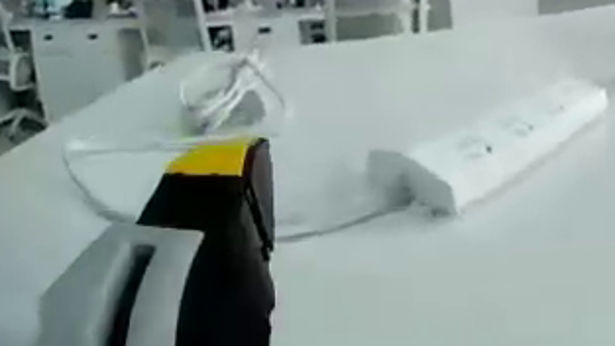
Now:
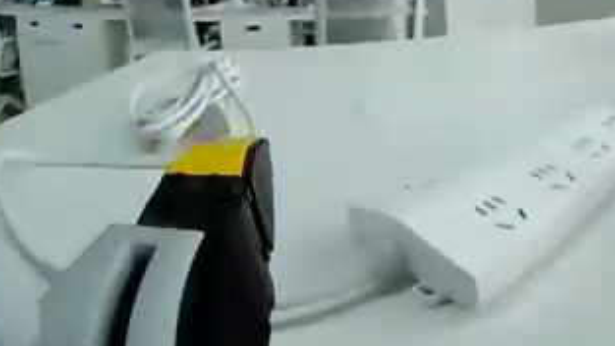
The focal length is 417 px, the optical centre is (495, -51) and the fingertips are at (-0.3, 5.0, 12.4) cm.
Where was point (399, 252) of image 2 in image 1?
[404, 179]
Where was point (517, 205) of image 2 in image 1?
[487, 142]
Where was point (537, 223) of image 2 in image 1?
[503, 155]
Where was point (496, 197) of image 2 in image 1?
[474, 138]
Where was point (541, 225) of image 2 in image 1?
[507, 156]
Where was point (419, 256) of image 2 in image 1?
[417, 178]
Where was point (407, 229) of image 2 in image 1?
[410, 157]
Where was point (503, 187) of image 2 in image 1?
[480, 131]
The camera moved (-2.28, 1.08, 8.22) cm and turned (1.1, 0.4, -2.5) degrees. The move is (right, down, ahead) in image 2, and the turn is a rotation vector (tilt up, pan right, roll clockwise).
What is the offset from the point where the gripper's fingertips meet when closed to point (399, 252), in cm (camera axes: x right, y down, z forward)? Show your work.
Same point in image 1: (404, 179)
Lens distortion: too large to triangulate
Estimated depth ~ 15.1 cm
Right of the camera ~ -4.4 cm
Down from the camera ~ 14.0 cm
From the fingertips = (right, down, depth) - fingertips = (-4.4, 14.0, 15.1) - (-0.3, 5.0, 12.4) = (-4.1, 9.0, 2.7) cm
Between the fingers? no
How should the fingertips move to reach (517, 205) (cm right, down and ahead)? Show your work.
Same point in image 1: (487, 142)
Lens distortion: too large to triangulate
Estimated depth ~ 17.5 cm
Right of the camera ~ 1.1 cm
Down from the camera ~ 12.5 cm
From the fingertips = (right, down, depth) - fingertips = (1.1, 12.5, 17.5) - (-0.3, 5.0, 12.4) = (1.4, 7.5, 5.1) cm
Between the fingers? no
